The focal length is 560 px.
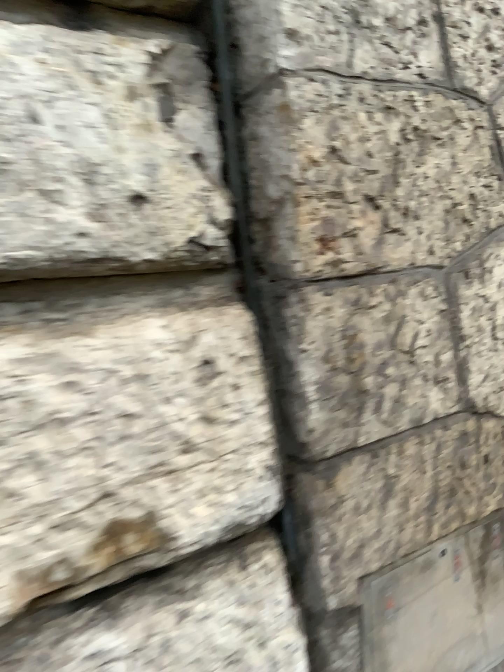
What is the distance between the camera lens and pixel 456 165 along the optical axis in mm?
1080

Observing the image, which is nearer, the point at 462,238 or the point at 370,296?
the point at 370,296

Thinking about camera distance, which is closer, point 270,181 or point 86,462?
point 86,462

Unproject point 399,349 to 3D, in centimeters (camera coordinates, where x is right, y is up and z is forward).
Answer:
(27, -4, 103)

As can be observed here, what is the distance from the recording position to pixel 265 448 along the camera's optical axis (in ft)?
3.06

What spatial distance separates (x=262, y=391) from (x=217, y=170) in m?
0.38

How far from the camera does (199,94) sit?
3.14 feet

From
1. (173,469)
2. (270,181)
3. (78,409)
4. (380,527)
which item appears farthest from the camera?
(380,527)

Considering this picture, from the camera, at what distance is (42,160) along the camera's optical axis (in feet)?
2.47

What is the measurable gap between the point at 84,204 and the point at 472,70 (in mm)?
788

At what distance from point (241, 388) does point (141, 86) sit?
0.49 meters

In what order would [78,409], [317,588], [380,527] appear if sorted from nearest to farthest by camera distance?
[78,409] < [317,588] < [380,527]

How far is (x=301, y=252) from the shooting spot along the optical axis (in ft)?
2.97

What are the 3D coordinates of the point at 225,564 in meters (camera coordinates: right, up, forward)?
(-0.04, -0.39, 0.94)

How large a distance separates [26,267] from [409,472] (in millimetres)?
769

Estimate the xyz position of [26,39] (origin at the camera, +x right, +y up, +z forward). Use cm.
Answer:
(-30, 39, 76)

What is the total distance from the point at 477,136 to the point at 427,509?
2.43 feet

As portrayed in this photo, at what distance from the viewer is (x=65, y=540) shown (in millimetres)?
762

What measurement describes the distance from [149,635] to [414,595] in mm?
551

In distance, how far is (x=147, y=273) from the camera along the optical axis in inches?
35.5

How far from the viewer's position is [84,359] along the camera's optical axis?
0.77 m

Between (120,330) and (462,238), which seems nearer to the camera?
(120,330)

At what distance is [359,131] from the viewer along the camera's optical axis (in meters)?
0.94
